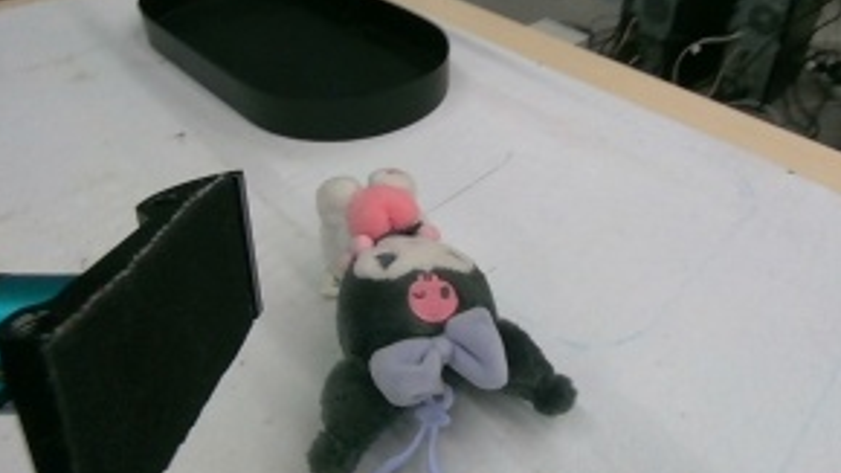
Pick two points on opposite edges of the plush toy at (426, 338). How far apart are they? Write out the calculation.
Real size ≈ 7.4 cm
Opposite edges: (324, 422), (488, 288)
Size in the image = sqrt((488 - 324)^2 + (422 - 288)^2) = 212 px
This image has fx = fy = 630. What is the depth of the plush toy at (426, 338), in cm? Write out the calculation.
Depth = focal length * real size / size in the image = 630 * 7.4 / 212 = 22.0 cm
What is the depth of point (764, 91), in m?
1.66
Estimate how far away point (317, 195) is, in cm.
27.4
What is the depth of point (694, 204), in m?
0.35
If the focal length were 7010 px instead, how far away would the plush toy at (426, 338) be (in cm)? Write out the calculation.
Depth = focal length * real size / size in the image = 7010 * 7.4 / 212 = 244.7 cm
